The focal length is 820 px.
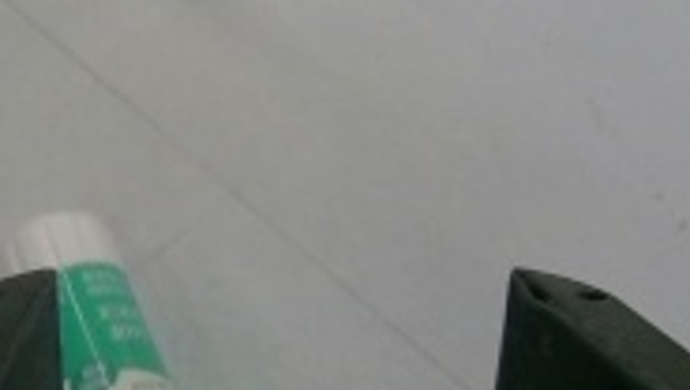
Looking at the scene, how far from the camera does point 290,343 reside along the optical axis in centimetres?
18.1

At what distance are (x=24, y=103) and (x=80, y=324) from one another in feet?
0.266

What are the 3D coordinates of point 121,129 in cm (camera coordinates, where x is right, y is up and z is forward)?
(-5.9, 1.7, 21.1)

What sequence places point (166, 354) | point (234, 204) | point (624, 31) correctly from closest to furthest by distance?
point (166, 354) → point (234, 204) → point (624, 31)

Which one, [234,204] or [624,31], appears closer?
[234,204]

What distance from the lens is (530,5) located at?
0.819ft

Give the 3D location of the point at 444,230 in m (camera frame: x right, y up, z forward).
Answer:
(0.023, -0.009, 0.203)

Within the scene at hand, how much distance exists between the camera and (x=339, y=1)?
0.244 metres

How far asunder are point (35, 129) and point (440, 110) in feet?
0.350

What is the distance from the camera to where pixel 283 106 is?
22.0 centimetres

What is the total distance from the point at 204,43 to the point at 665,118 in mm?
123

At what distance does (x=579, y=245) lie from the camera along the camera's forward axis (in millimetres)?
204

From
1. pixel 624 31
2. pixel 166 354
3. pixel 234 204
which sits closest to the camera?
pixel 166 354

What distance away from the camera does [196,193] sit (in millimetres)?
201

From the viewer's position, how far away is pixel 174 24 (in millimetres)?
234

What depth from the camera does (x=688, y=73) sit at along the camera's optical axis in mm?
240

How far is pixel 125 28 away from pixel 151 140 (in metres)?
0.042

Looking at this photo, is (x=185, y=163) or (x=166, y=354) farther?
(x=185, y=163)

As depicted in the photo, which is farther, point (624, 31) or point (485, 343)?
point (624, 31)

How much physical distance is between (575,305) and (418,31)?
0.158m

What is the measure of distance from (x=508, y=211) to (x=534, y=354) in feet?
0.384

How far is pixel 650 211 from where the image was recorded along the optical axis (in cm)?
21.2

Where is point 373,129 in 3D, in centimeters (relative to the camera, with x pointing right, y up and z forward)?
(0.6, 1.7, 21.9)
